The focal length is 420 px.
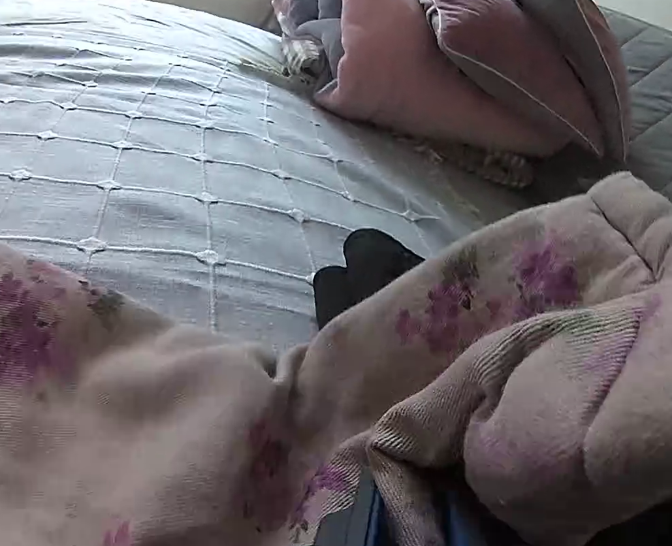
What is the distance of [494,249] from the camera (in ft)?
0.318

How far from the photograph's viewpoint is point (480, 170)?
678mm

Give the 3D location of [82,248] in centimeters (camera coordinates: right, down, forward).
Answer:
(-12.4, -1.9, 18.0)

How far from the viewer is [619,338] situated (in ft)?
0.183

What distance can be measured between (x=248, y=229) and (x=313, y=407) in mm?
146

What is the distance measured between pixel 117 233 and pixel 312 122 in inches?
12.65

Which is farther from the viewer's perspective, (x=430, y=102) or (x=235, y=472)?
(x=430, y=102)

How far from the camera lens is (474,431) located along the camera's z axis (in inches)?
2.81

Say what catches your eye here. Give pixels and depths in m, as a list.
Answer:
- sleeve (551,369): 0.062 m

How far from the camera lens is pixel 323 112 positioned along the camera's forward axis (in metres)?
0.532

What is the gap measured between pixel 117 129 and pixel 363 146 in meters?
0.278

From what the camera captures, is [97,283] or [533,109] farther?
[533,109]

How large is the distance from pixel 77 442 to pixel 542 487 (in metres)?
0.130

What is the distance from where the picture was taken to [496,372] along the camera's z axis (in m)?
0.071

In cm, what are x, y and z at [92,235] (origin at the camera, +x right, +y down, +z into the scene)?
(-12.4, -2.5, 18.9)

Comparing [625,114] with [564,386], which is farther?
[625,114]

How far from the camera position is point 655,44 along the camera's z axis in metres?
0.709

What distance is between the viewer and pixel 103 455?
0.356 ft
